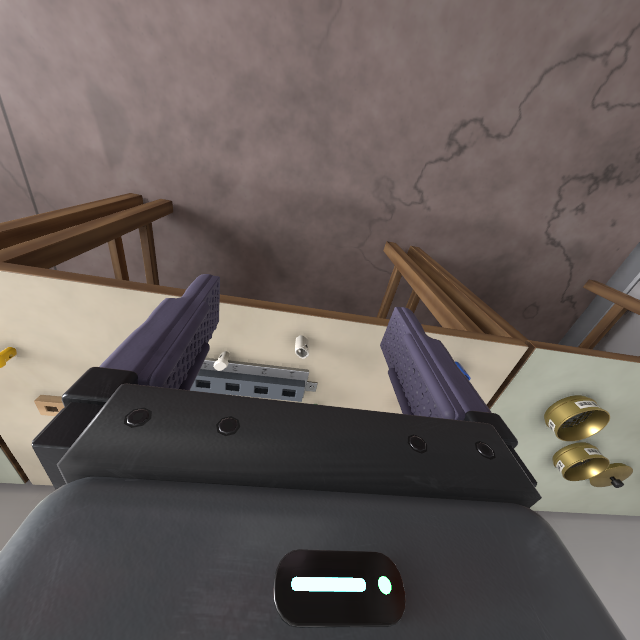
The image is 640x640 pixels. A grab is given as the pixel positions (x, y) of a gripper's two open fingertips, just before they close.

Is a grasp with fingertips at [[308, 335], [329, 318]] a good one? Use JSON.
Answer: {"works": false, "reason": "misses"}

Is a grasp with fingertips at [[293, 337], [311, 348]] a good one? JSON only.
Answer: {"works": true}

